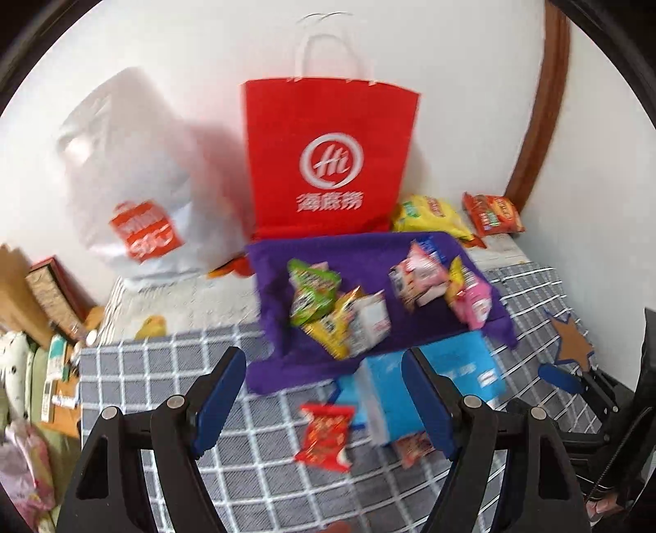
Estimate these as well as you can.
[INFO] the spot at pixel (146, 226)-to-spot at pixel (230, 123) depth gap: 5.7 centimeters
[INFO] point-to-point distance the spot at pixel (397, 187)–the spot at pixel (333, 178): 10.5 centimeters
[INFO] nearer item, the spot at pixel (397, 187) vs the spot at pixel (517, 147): The spot at pixel (397, 187)
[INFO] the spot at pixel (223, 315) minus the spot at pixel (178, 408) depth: 26.1 centimeters
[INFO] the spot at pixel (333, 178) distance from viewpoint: 34.0 centimeters
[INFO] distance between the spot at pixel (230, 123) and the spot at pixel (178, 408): 40.8 centimeters
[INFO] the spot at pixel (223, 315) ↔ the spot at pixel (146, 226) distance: 16.3 centimeters
